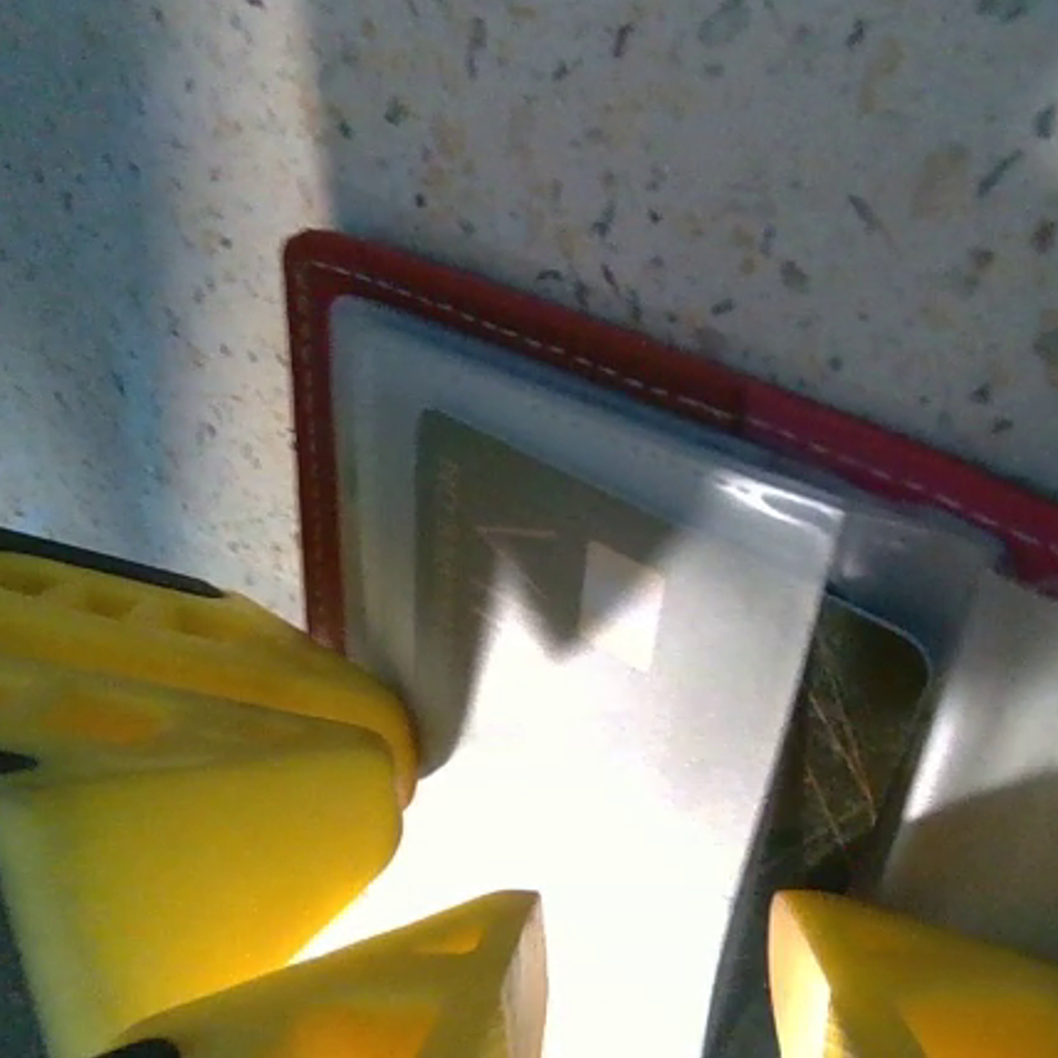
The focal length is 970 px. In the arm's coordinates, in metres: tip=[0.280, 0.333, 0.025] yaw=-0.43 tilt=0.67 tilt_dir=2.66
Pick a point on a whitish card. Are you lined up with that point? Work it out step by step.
Whitish card: at (596, 718)
Where the gripper would land, going straight down: (696, 906)
Offset right in the picture ~ -0.011 m
Offset up in the picture ~ 0.018 m
Picture right, in the arm's axes = (cos(yaw), sin(yaw)) = (cos(-0.43), sin(-0.43)) = (0.909, -0.417)
Picture up, in the arm's axes = (-sin(yaw), cos(yaw)) = (0.417, 0.909)
Move = offset right * picture right + offset up * picture up = -0.011 * (0.909, -0.417) + 0.018 * (0.417, 0.909) = (-0.002, 0.021) m
Target = tip + move = (0.280, 0.333) + (-0.002, 0.021) = (0.278, 0.354) m
Distance to move = sqrt((-0.002)**2 + 0.021**2) = 0.021 m
Lined up (within 0.02 m)? 0.021 >= 0.02, so no
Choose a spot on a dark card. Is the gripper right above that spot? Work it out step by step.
Dark card: at (844, 730)
Where the gripper would land, going straight down: (696, 906)
Offset right in the picture ~ 0.015 m
Offset up in the picture ~ 0.025 m
Picture right, in the arm's axes = (cos(yaw), sin(yaw)) = (cos(-0.43), sin(-0.43)) = (0.909, -0.417)
Picture up, in the arm's axes = (-sin(yaw), cos(yaw)) = (0.417, 0.909)
Move = offset right * picture right + offset up * picture up = 0.015 * (0.909, -0.417) + 0.025 * (0.417, 0.909) = (0.024, 0.016) m
Target = tip + move = (0.280, 0.333) + (0.024, 0.016) = (0.304, 0.349) m
Distance to move = sqrt(0.024**2 + 0.016**2) = 0.029 m
Lined up (within 0.02 m)? 0.029 >= 0.02, so no
